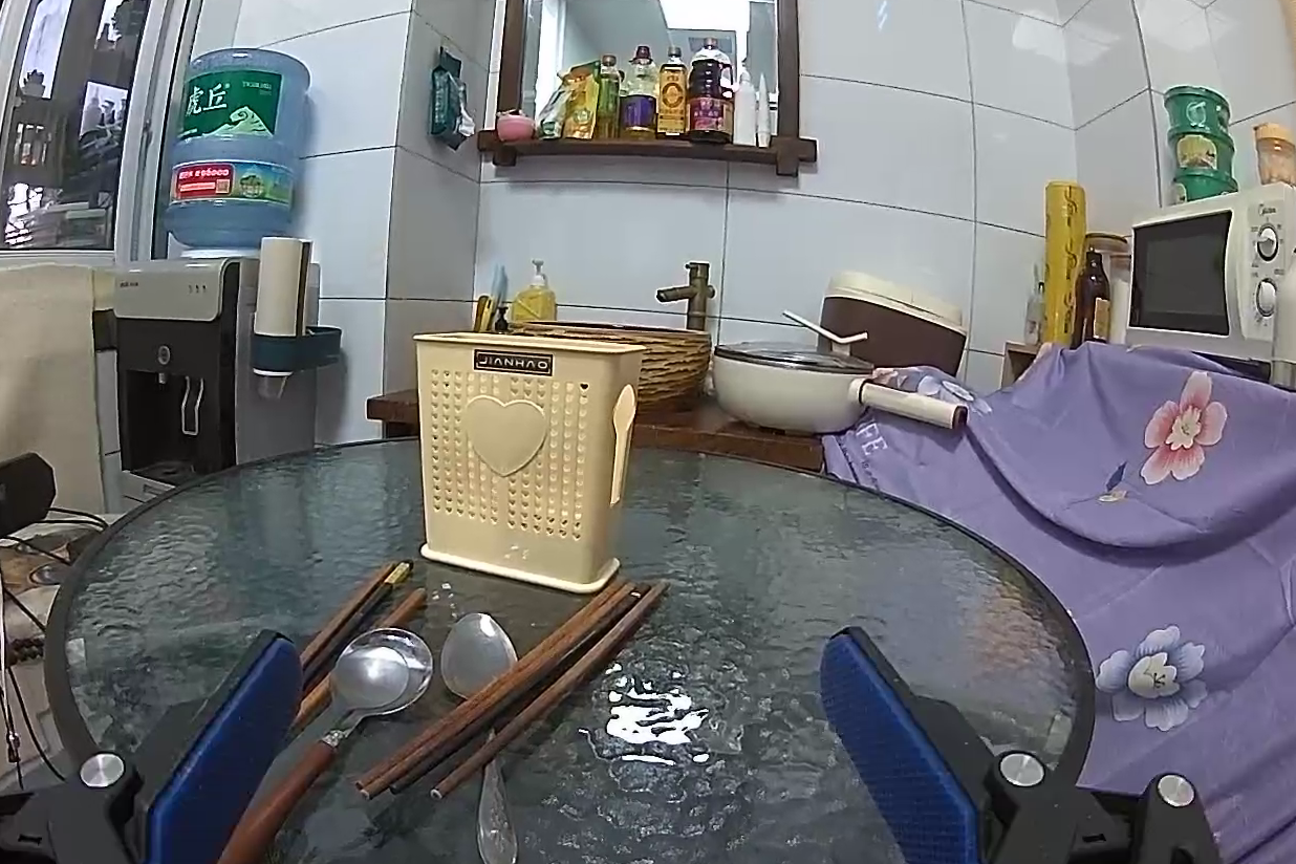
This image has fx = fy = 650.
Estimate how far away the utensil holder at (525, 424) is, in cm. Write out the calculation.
Physical size: about 16.3 cm
Edge pixels: (509, 577), (530, 335)
Apparent size = sqrt((530 - 509)^2 + (577 - 335)^2) = 243 px
Depth = focal length * physical size / apparent size = 650 * 16.3 / 243 = 43.6 cm
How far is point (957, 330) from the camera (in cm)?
106.7
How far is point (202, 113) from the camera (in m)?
0.94
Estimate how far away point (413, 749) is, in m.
0.23
